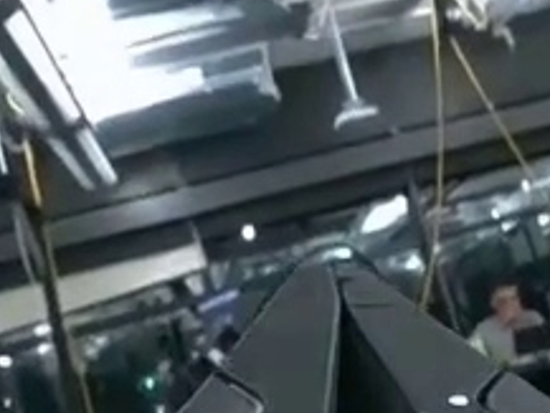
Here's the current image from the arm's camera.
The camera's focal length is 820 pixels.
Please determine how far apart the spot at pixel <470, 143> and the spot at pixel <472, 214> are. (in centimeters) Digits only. 39.2
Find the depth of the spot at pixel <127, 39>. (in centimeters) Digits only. 350.7
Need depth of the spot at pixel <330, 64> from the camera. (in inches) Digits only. 179.2
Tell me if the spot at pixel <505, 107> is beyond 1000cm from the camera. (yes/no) no
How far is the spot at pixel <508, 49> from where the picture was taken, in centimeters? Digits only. 457.9
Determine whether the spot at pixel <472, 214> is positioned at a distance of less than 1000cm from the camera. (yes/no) yes
